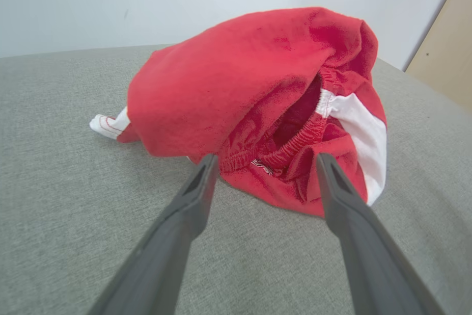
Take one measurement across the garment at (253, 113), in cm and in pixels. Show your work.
Actual size ≈ 13.6 cm
Edges: (226, 181), (297, 8)
Apparent size = √((297 - 226)² + (181 - 8)²) = 187 px
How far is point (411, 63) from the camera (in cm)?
119.8
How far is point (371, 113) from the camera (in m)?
0.197
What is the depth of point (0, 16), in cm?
35.9
